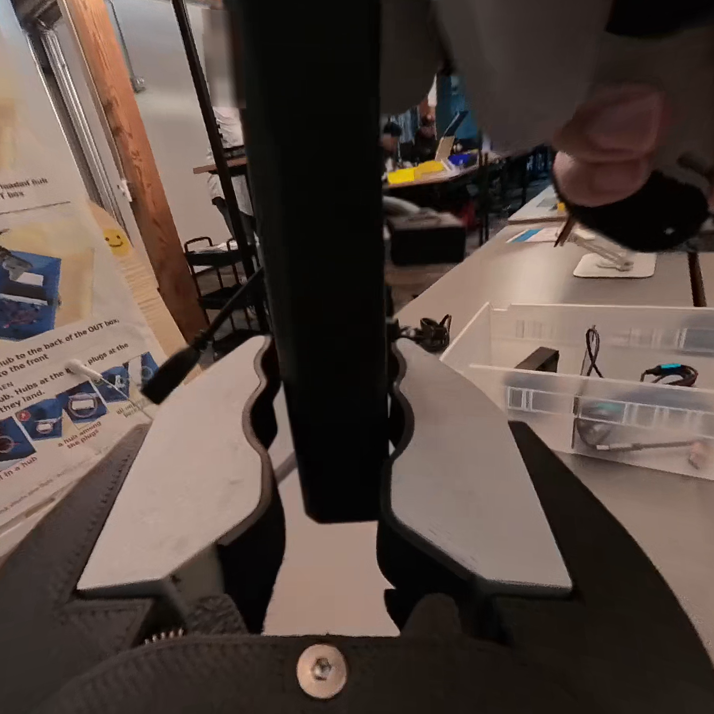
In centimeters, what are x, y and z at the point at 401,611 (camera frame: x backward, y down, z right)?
(-32.8, 19.7, 3.4)

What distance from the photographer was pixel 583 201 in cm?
12.1

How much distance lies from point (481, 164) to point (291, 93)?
4.731 metres

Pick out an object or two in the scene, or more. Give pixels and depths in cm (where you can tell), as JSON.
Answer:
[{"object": "cable", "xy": [172, 375]}, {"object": "long black hub", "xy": [322, 192], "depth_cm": 7.5}, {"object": "clear box", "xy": [711, 464]}]

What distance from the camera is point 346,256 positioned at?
80 millimetres

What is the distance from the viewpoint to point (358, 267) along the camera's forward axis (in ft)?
0.266

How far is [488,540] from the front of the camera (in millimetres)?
69

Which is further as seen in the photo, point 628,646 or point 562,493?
point 562,493

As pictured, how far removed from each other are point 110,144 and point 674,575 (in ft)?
10.694

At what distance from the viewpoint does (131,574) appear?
0.201 feet

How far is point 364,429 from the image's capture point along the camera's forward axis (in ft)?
0.321

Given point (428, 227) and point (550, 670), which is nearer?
point (550, 670)

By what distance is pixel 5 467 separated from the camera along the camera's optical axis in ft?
0.928

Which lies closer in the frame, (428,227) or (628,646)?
(628,646)

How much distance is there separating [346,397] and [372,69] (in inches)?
2.33

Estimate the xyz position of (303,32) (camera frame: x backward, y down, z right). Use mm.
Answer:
(-66, -48, -8)

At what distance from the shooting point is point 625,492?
42.5 cm

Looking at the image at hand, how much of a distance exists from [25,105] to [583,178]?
0.415m
